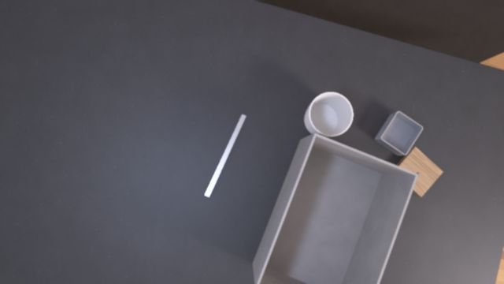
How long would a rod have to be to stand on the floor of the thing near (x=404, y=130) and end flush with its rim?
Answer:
approximately 0.04 m
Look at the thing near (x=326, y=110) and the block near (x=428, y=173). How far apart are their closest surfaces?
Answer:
approximately 0.19 m
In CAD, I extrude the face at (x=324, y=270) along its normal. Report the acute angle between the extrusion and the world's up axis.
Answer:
approximately 0°
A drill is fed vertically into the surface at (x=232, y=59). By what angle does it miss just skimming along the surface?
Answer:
approximately 90°
